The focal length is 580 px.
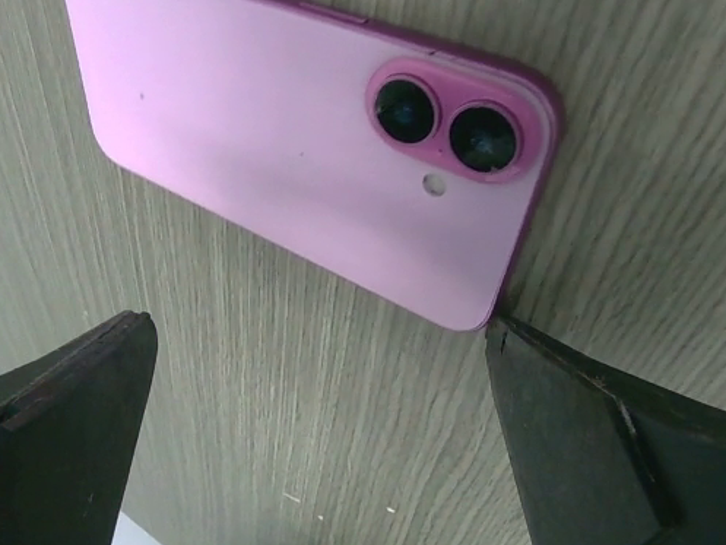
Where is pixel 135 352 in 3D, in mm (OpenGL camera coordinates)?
(-52, -18, -129)

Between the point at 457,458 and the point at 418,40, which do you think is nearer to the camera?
the point at 418,40

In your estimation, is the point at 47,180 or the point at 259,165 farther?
the point at 47,180

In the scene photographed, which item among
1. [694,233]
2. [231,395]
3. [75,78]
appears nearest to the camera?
[694,233]

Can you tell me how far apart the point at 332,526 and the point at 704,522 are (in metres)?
0.241

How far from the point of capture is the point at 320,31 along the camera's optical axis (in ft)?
0.412

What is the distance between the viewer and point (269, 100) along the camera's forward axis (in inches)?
5.65

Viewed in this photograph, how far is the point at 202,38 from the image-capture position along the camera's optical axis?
14.4cm

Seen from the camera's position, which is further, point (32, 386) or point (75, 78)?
point (75, 78)

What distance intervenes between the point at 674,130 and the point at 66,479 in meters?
0.123

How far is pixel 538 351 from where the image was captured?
0.117m

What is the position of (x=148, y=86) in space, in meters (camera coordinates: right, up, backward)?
(-0.064, 0.055, -0.164)

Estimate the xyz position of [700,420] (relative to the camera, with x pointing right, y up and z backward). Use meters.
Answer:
(0.046, -0.020, -0.080)

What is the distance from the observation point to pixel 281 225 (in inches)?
6.60

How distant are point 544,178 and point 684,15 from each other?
3.8 cm

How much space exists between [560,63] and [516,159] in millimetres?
19

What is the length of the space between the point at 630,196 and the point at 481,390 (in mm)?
77

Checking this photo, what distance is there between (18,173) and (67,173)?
45 millimetres

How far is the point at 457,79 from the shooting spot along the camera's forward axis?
0.113 metres

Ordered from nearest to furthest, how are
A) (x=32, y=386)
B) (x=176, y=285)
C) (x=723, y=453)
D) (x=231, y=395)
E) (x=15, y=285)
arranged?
(x=723, y=453), (x=32, y=386), (x=176, y=285), (x=231, y=395), (x=15, y=285)

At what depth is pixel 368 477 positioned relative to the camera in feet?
0.770

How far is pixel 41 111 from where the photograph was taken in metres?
0.215

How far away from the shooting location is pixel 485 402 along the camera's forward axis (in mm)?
173
